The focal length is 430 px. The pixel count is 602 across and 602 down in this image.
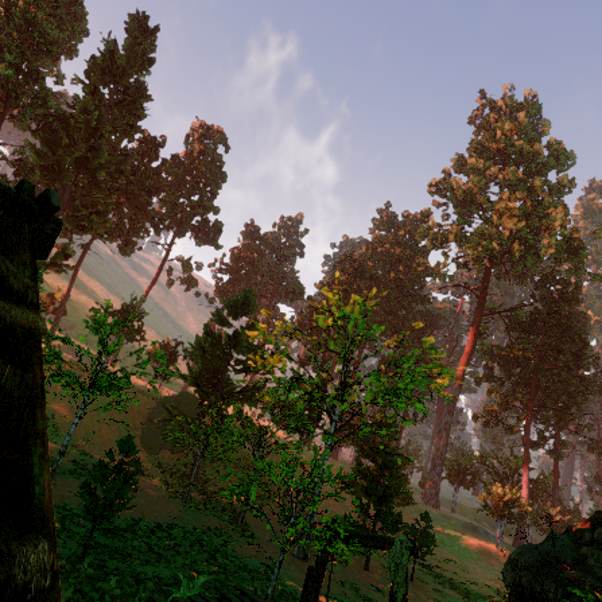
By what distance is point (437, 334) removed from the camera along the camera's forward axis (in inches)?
2993

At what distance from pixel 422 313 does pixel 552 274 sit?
16.2 m

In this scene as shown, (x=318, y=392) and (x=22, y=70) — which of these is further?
(x=22, y=70)

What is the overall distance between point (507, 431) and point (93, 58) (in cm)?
5459

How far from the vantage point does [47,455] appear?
11.2 ft

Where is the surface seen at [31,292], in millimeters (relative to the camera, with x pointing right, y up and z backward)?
(-2790, 87, -4201)

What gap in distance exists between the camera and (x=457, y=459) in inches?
2309

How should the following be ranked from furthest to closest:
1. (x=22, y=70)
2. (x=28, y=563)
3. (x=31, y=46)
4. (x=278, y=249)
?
(x=278, y=249)
(x=31, y=46)
(x=22, y=70)
(x=28, y=563)

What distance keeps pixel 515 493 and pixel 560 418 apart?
39.0 feet

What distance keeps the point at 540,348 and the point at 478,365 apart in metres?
20.1

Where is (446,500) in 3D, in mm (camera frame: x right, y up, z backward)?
(20665, -28735, -65506)

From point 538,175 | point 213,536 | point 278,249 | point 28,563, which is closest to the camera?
point 28,563

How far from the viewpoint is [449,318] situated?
69.7 m

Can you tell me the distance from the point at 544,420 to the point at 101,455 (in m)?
46.7

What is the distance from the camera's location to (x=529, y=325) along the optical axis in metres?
53.0

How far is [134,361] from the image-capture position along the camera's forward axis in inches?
2158

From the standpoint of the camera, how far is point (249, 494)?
42.8 ft

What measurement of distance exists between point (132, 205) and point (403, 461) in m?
35.8

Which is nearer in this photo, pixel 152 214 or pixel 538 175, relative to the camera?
pixel 152 214

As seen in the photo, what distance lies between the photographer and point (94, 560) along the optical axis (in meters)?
12.7

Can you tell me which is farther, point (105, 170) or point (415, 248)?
point (415, 248)

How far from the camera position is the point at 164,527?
1887 cm

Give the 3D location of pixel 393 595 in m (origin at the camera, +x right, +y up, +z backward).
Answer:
(2.97, -9.66, -14.77)
